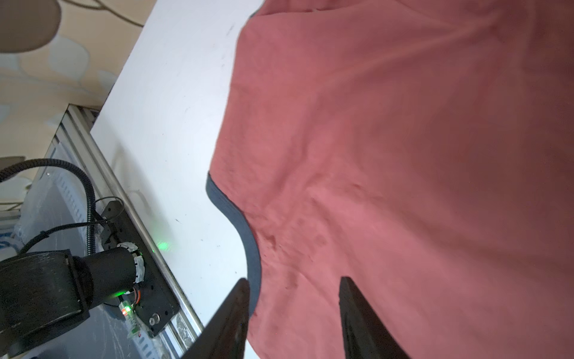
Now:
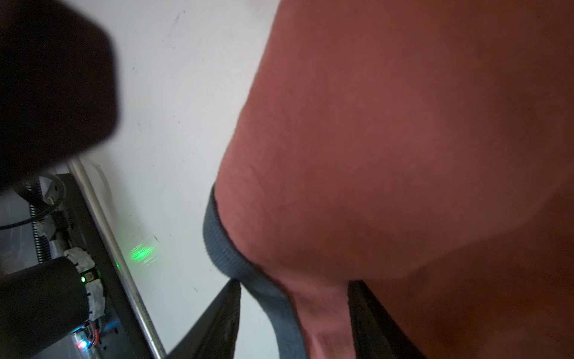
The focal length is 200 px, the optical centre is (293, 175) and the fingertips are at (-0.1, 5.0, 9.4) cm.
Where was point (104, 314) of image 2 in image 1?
[143, 280]
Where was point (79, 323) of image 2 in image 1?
[128, 284]
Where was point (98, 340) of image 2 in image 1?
[139, 299]
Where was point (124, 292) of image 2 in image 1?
[156, 265]
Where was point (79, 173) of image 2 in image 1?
[124, 199]
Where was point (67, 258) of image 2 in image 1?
[120, 247]
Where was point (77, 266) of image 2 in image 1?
[128, 248]
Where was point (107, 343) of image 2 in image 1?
[144, 302]
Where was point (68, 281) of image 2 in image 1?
[122, 258]
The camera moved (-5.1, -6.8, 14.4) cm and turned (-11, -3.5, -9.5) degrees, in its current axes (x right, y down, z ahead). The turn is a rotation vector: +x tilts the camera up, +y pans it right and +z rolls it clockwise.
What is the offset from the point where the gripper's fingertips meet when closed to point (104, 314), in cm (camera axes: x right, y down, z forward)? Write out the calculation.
Match in image 1: (143, 280)
Lens distortion: small
Without the rotation = (143, 280) rotated by (11, 3.5, 9.5) degrees = (159, 210)
Parallax in y = 210 - 314 = -104 px
Pixels from centre = 210 - 175 = 35 px
Depth = (focal length · move down - pixels from centre · move ahead) / parallax = (200 · (-6.8) - 35 · 14.4) / (-104) = (-1360 - 504) / (-104) = -1864 / (-104) = 17.9 cm
Right of the camera ≈ -17.0 cm
Down from the camera ≈ 11.6 cm
From the fingertips = (right, down, depth) - fingertips = (-17.0, 11.6, 17.9) - (-0.1, 5.0, 9.4) = (-16.9, 6.6, 8.5) cm
Between the fingers? no
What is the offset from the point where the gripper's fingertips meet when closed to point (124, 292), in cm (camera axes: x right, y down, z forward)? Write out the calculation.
Match in image 1: (156, 265)
Lens distortion: small
Without the rotation = (156, 265) rotated by (11, 3.5, 9.5) degrees = (171, 200)
Parallax in y = 200 - 292 = -92 px
Pixels from centre = 200 - 175 = 25 px
Depth = (focal length · move down - pixels from centre · move ahead) / parallax = (200 · (-6.8) - 25 · 14.4) / (-92) = (-1360 - 360) / (-92) = -1720 / (-92) = 18.7 cm
Right of the camera ≈ -15.8 cm
Down from the camera ≈ 10.3 cm
From the fingertips = (right, down, depth) - fingertips = (-15.8, 10.3, 18.7) - (-0.1, 5.0, 9.4) = (-15.7, 5.3, 9.3) cm
Between the fingers? no
